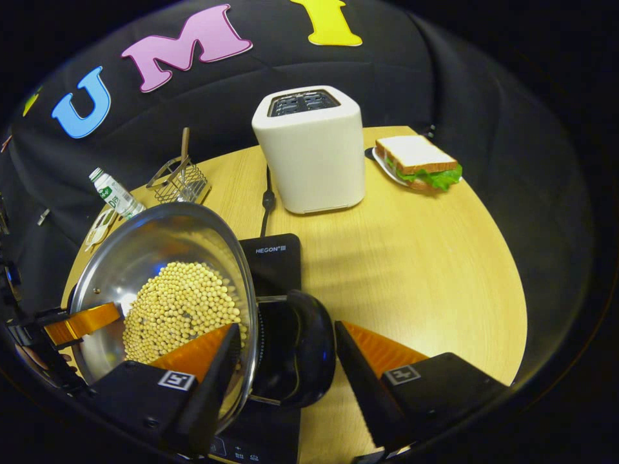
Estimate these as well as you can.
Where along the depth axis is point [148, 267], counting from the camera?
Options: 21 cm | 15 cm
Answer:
21 cm
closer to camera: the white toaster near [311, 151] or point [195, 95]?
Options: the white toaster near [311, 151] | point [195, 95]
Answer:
the white toaster near [311, 151]
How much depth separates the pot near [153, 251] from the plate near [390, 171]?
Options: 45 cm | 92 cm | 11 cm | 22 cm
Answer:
11 cm
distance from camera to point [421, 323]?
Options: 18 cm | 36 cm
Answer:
18 cm
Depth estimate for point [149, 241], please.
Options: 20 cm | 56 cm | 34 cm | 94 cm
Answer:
20 cm
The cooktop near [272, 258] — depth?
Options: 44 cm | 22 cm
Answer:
22 cm
